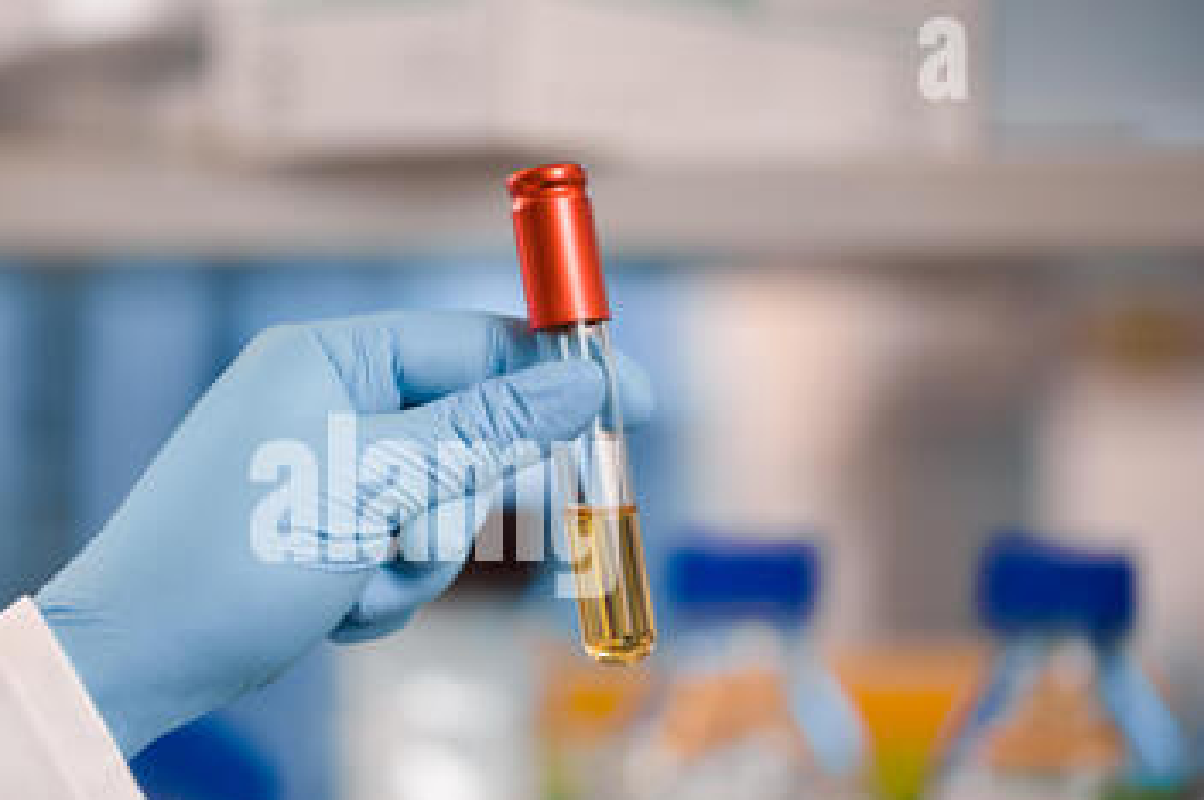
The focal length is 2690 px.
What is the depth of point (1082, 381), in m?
1.248
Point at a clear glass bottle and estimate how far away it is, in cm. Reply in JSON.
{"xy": [607, 439], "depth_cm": 67.5}
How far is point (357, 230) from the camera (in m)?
0.944
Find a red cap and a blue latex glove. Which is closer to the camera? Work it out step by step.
Red cap: at (559, 247), depth ≈ 62.9 cm
Blue latex glove: at (333, 552), depth ≈ 70.2 cm
Comparison: 62.9 < 70.2
Closer to the camera: red cap
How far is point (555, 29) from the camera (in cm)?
88.6
